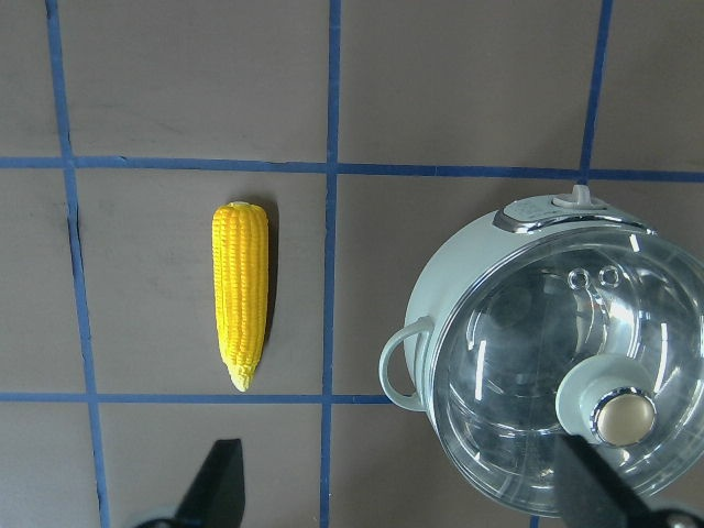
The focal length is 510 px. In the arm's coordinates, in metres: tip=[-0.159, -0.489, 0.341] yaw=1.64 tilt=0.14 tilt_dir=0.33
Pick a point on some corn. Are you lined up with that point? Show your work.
Corn: at (240, 228)
Where the gripper would land: (355, 241)
Gap right in the image ~ -0.101 m
Gap up in the image ~ 0.023 m
Image right, in the arm's axes = (cos(yaw), sin(yaw)) = (cos(1.64), sin(1.64)) = (-0.069, 0.998)
Image up, in the arm's axes = (-sin(yaw), cos(yaw)) = (-0.998, -0.069)
Move = gap right * image right + gap up * image up = -0.101 * (-0.069, 0.998) + 0.023 * (-0.998, -0.069) = (-0.016, -0.102) m
New position = tip + move = (-0.159, -0.489) + (-0.016, -0.102) = (-0.175, -0.591) m
Length of the move = sqrt((-0.016)**2 + (-0.102)**2) = 0.103 m
Lined up (within 0.02 m)? 0.103 >= 0.02, so no
